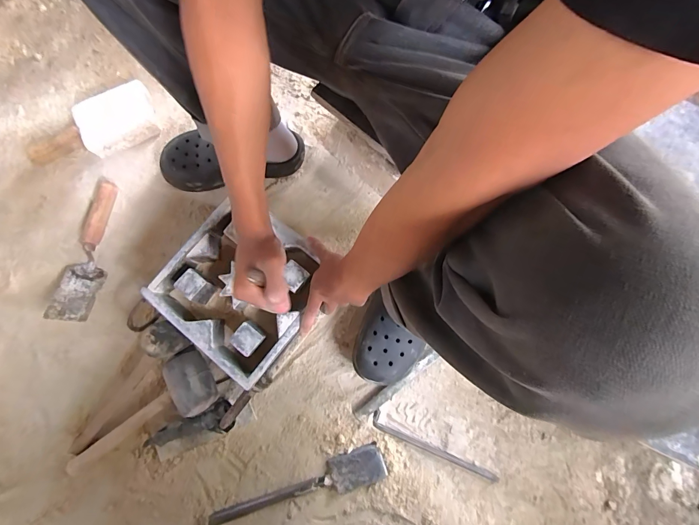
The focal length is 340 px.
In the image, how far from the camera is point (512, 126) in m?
0.171

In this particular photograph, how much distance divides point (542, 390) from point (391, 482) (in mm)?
535

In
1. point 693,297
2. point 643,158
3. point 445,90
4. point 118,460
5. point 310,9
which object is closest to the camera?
point 693,297

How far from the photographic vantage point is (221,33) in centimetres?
30.1

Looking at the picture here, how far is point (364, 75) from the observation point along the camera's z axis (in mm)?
352

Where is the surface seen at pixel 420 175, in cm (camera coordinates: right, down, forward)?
(4.4, -5.6, 22.0)

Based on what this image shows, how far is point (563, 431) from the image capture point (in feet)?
2.059

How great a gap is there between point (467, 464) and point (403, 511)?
0.134 metres

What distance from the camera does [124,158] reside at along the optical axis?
67.2cm

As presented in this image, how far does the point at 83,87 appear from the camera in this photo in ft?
2.330

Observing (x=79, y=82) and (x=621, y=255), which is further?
(x=79, y=82)

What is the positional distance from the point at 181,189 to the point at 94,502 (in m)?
0.572

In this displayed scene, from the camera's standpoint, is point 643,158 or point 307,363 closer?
point 643,158

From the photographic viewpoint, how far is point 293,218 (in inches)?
26.55

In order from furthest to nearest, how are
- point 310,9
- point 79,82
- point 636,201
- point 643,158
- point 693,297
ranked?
1. point 79,82
2. point 310,9
3. point 643,158
4. point 636,201
5. point 693,297

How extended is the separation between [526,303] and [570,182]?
0.072m

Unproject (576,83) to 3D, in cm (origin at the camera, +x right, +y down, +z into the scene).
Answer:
(9.6, -7.6, 14.9)

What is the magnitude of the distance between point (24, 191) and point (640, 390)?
0.953 meters

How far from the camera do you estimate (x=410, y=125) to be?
1.072 feet

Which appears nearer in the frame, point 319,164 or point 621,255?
point 621,255

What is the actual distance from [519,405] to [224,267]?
20.16 inches

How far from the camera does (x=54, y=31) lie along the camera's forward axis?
74.6cm

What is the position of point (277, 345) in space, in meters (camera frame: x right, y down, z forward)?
(-0.110, 0.122, 0.516)
